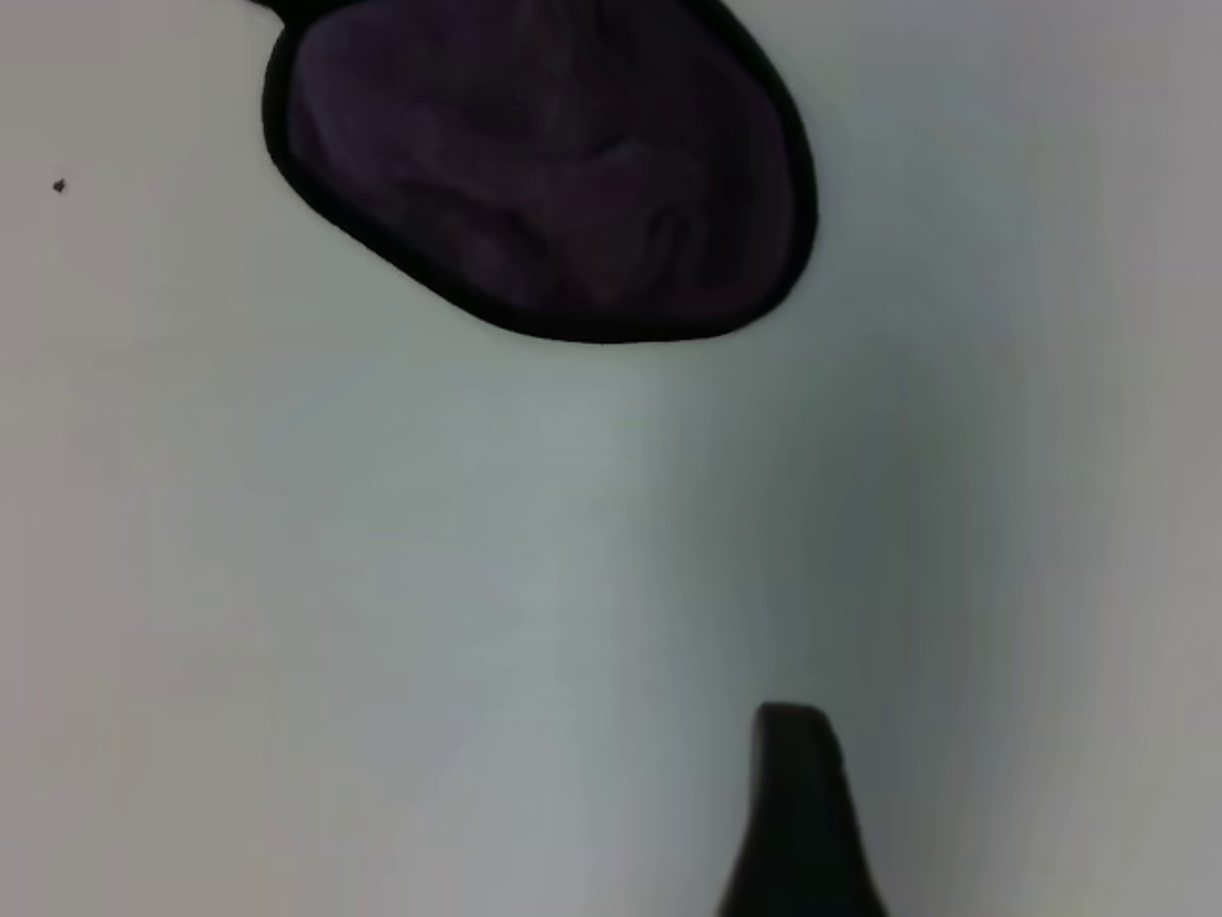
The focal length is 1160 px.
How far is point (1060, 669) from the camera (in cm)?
35.5
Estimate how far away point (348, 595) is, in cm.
35.9
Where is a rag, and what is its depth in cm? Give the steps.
Position in the image: (543, 172)
Opposite edges: (281, 171), (812, 171)
Size in the image = 812 − 281 = 531 px
Real size ≈ 16.1 cm
Depth = focal length × real size ÷ size in the image = 1160 × 16.1 ÷ 531 = 35.2 cm
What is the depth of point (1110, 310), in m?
0.355
